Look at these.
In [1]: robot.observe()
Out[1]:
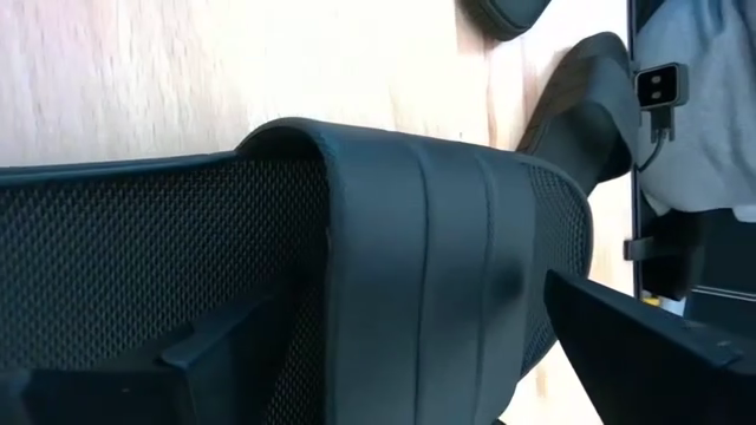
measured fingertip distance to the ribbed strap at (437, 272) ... 12 mm
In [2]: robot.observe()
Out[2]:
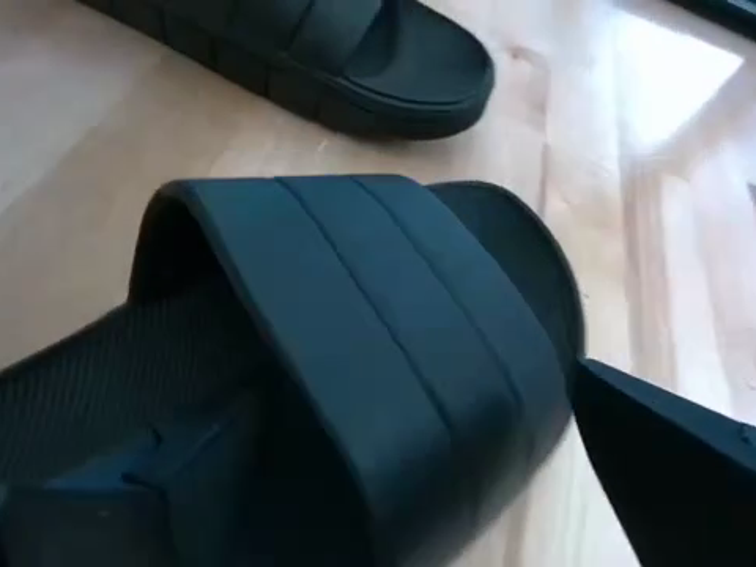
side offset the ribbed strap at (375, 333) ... left 11 mm
